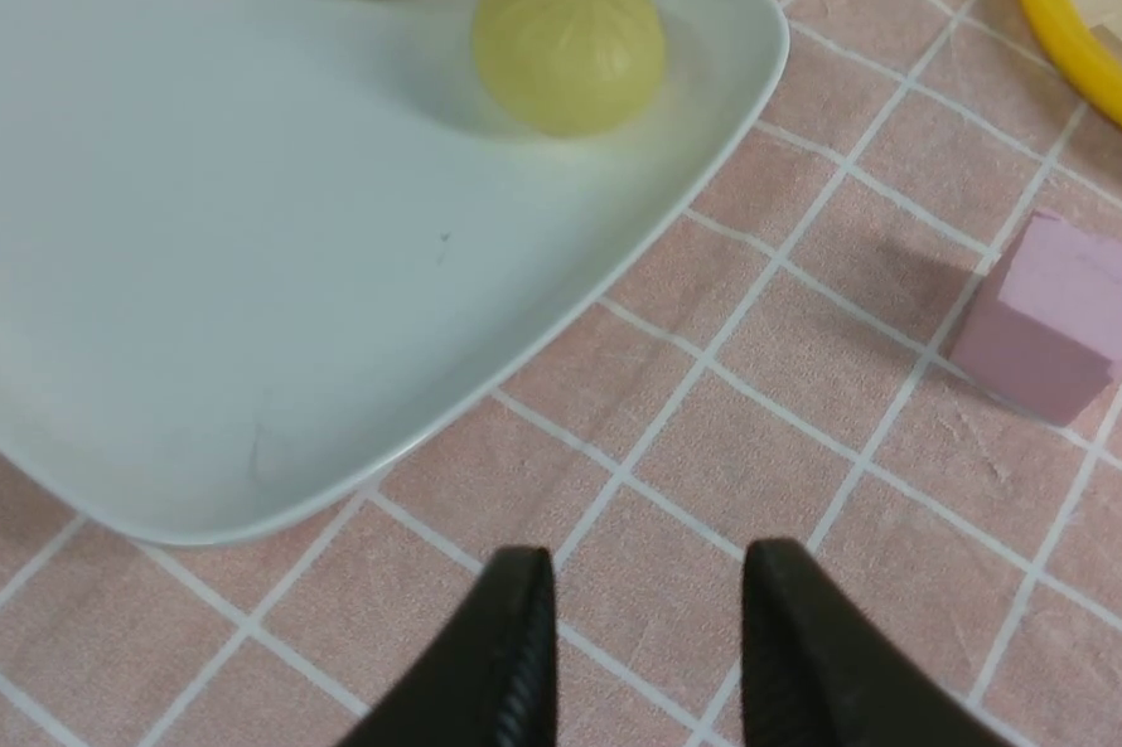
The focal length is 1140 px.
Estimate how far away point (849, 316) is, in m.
0.31
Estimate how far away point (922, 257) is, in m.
0.32
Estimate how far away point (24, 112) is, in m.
0.32
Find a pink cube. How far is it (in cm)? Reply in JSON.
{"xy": [1055, 326], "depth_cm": 27.5}
